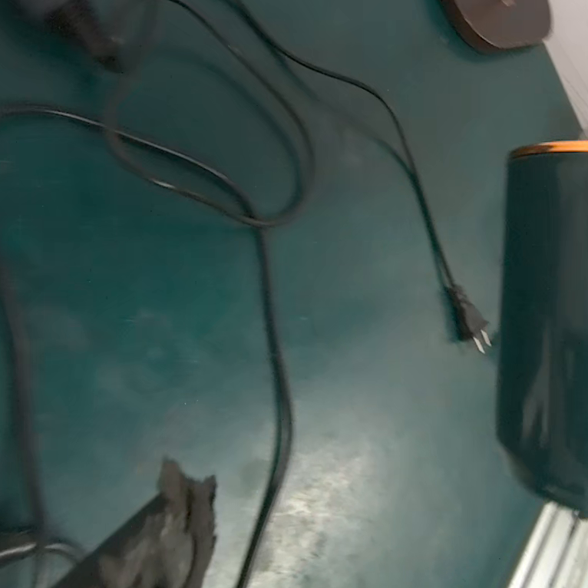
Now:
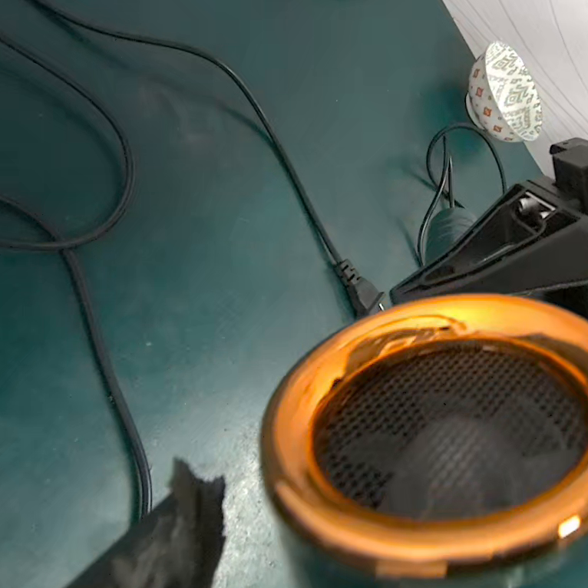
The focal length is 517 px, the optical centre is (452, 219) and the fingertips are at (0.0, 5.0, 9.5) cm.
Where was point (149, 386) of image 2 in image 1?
[301, 354]
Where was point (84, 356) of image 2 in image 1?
[260, 317]
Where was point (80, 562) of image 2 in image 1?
[234, 488]
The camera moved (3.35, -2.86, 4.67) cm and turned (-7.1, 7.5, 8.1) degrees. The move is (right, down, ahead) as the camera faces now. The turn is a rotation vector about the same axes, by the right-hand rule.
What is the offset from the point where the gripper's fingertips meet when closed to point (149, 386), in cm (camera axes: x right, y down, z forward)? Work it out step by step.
Same point in image 1: (301, 354)
Lens distortion: small
With the camera's turn undone = (301, 354) rotated by (7.1, -7.5, -8.1) degrees = (247, 317)
Shift in x = 247 - 149 = 98 px
Pixels from centre = 247 - 452 = -205 px
Depth = (focal length * move right - pixels from centre * move ahead) / shift = (517 * 3.35 - (-205) * 4.67) / 98 = (1731.95 - (-957.35)) / 98 = 2689.3 / 98 = 27.4 cm
Right of the camera: about -16.1 cm
Down from the camera: about 8.3 cm
Offset = (right, down, depth) - fingertips = (-16.1, 8.3, 27.4) - (0.0, 5.0, 9.5) = (-16.1, 3.3, 17.9) cm
Between the fingers? no
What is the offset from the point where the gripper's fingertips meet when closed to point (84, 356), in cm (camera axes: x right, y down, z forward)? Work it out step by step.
Same point in image 1: (260, 317)
Lens distortion: small
With the camera's turn undone = (260, 317) rotated by (7.1, -7.5, -8.1) degrees = (196, 287)
Shift in x = 196 - 84 = 112 px
Pixels from centre = 196 - 452 = -256 px
Depth = (focal length * move right - pixels from centre * move ahead) / shift = (517 * 3.35 - (-256) * 4.67) / 112 = (1731.95 - (-1195.52)) / 112 = 2927.47 / 112 = 26.1 cm
Right of the camera: about -18.6 cm
Down from the camera: about 6.5 cm
Offset = (right, down, depth) - fingertips = (-18.6, 6.5, 26.1) - (0.0, 5.0, 9.5) = (-18.6, 1.5, 16.6) cm
Between the fingers? no
